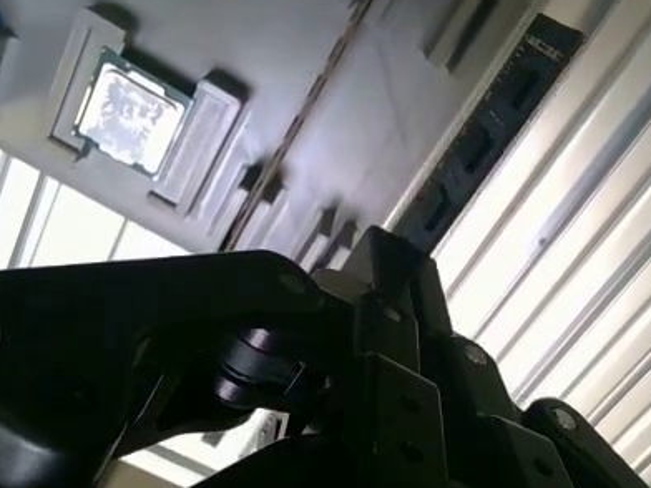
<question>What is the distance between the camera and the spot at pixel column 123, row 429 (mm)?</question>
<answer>around 73 mm</answer>
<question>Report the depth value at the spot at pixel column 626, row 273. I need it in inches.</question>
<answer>around 11.1 in</answer>
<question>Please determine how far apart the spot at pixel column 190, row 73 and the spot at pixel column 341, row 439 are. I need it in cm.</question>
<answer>around 20.1 cm</answer>
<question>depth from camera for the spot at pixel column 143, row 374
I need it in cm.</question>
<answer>around 8.9 cm</answer>
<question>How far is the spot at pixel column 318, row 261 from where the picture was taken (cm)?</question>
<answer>around 27.3 cm</answer>
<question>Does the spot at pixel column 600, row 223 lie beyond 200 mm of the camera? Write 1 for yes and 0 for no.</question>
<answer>1</answer>
